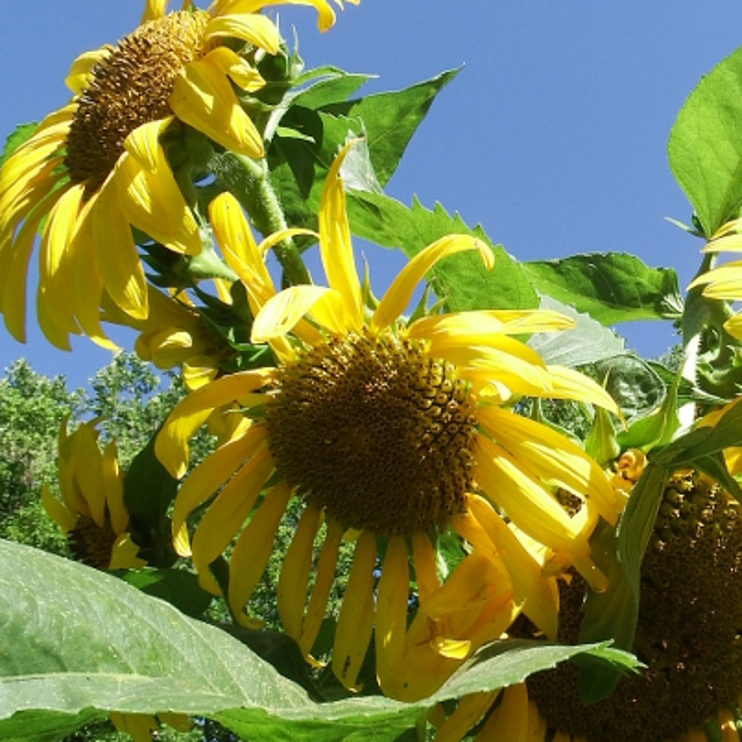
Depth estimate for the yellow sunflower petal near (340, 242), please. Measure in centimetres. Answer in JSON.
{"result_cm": 63.5}
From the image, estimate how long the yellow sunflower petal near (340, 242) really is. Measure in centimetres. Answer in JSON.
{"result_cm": 6.9}
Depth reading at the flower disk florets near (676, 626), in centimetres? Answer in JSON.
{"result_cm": 65.5}
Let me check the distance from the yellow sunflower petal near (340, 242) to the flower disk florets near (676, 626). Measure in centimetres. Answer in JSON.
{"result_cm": 20.0}
